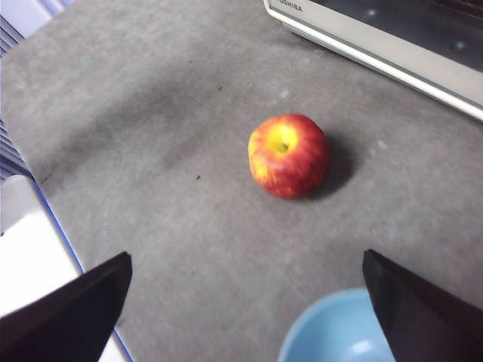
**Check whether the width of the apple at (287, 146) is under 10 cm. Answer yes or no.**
Yes.

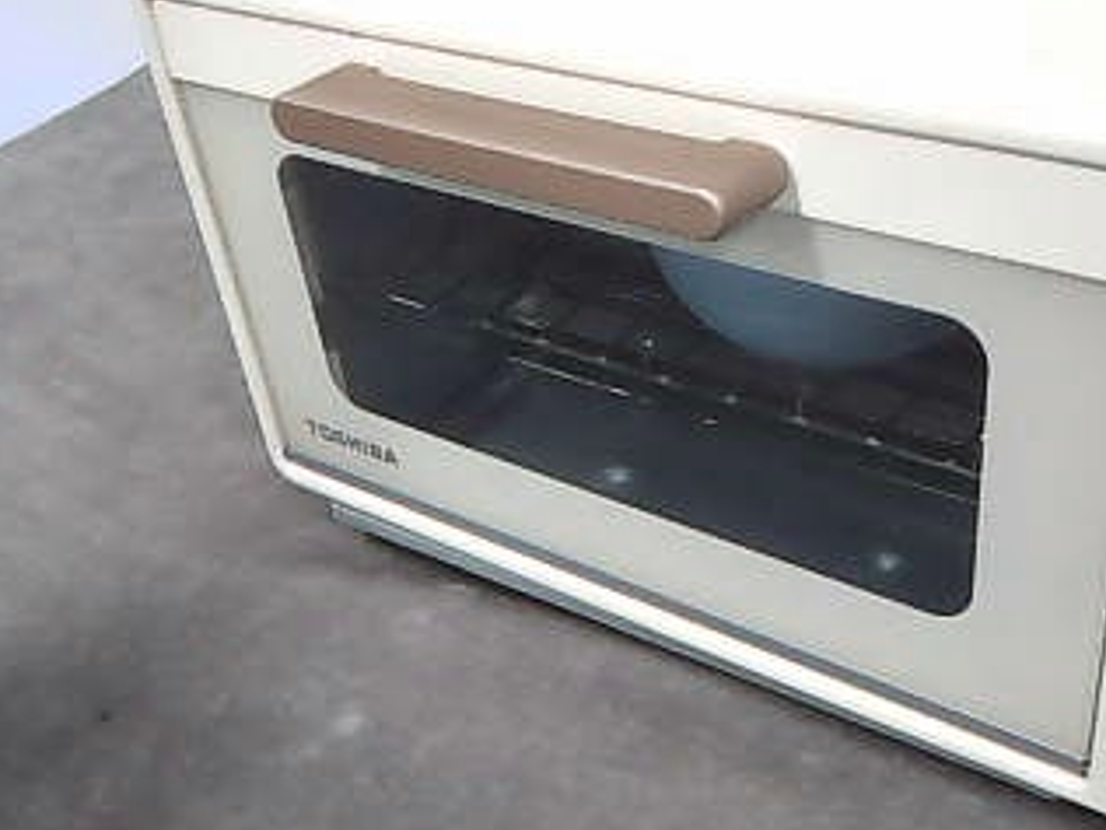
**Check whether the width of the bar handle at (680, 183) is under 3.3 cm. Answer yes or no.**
Yes.

